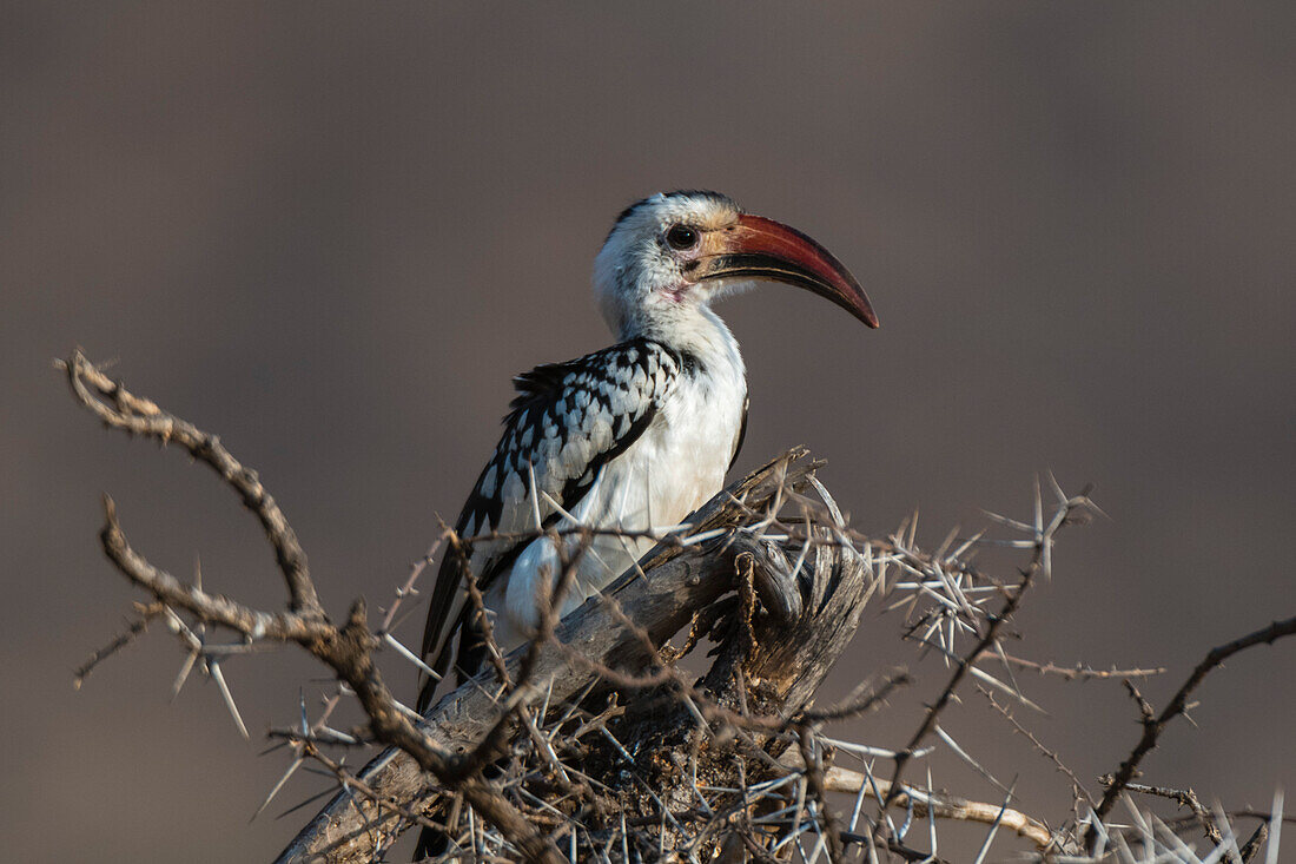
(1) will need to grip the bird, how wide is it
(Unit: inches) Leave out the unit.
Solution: 4.1
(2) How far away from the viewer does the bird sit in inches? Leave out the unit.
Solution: 36.0
